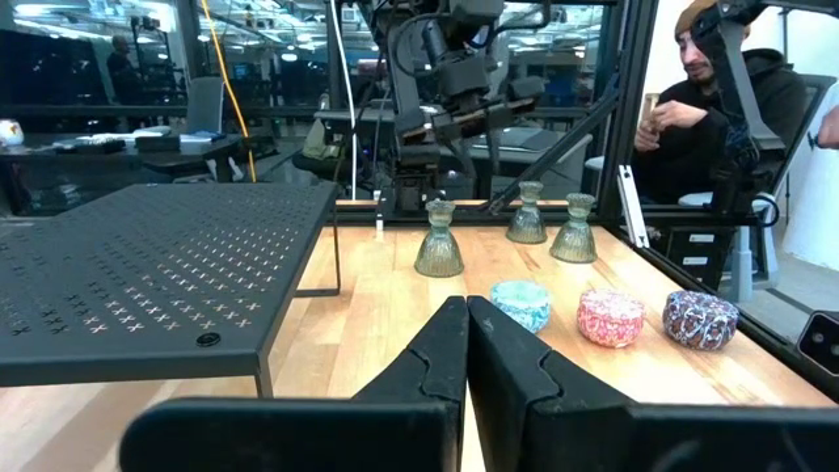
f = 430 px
Q1. left/right distance from the fingertips to the pink holder located at (610,312)
A1. 17.1 centimeters to the right

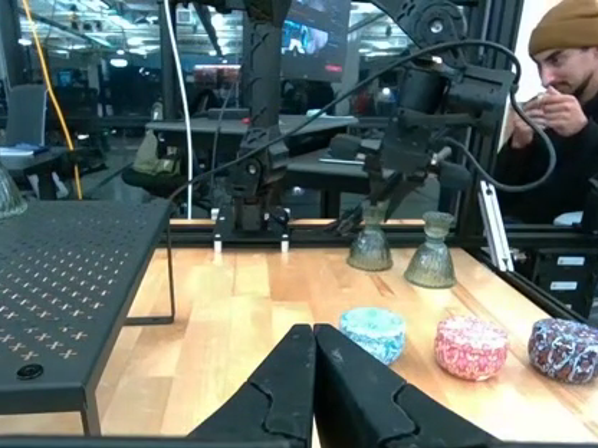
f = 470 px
Q2. left/right distance from the fingertips to the pink holder located at (470,339)
A2. 17.3 centimeters to the right

